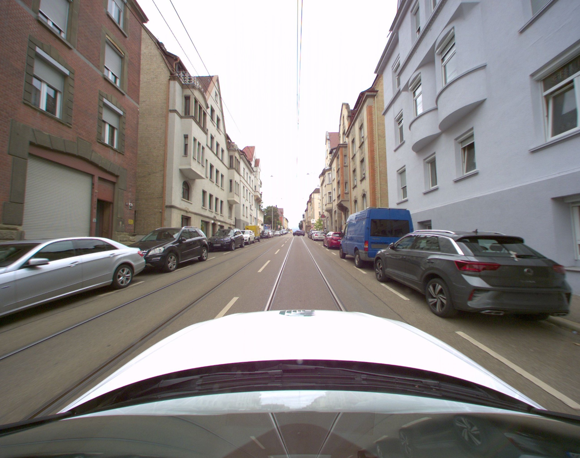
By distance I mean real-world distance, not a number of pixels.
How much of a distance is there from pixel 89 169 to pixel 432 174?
51.0 feet

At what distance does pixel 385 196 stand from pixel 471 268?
48.7 ft

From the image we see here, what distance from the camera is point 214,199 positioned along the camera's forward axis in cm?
2373

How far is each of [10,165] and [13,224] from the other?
185 centimetres

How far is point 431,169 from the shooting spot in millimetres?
10112

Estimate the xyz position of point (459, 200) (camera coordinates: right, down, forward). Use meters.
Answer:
(6.04, -0.98, 7.94)

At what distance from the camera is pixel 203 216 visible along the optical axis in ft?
68.5

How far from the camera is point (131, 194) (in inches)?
462

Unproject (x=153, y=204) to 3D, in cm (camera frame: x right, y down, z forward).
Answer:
(-1017, -168, 1569)

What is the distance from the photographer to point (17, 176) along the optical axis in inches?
274

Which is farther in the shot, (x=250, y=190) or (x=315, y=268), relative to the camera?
(x=250, y=190)

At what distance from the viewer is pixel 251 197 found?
43.5m

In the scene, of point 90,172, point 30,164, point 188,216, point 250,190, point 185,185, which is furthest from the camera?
point 250,190

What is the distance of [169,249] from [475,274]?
29.3 ft

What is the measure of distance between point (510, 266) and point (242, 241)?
17.9 meters

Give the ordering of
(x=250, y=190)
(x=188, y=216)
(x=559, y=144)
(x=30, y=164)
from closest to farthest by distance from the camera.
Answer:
(x=559, y=144) < (x=30, y=164) < (x=188, y=216) < (x=250, y=190)

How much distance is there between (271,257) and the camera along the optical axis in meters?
12.3

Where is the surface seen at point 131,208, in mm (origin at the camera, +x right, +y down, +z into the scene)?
(-8924, -1051, 11887)

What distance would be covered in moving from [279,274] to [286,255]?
215 inches

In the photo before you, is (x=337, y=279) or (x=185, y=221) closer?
(x=337, y=279)

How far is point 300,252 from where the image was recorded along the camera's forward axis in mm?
14637

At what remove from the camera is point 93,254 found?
5.21 m

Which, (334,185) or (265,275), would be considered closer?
(265,275)
